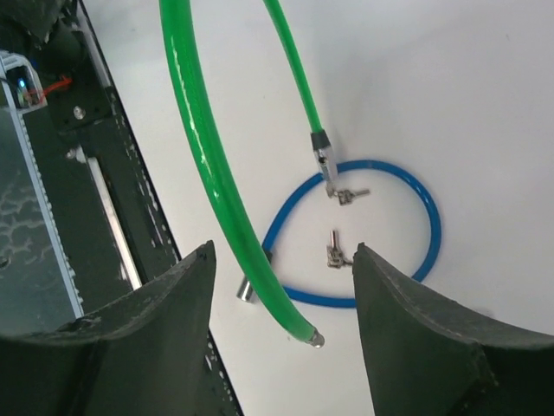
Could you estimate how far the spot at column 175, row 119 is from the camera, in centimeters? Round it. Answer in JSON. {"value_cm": 48}
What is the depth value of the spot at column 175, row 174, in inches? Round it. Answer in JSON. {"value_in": 18}
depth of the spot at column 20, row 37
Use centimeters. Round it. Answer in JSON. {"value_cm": 39}
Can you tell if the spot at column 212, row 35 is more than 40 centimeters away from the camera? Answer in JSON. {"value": true}
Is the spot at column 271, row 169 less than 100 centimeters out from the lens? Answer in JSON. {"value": true}
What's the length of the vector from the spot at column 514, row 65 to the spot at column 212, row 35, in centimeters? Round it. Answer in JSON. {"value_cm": 42}
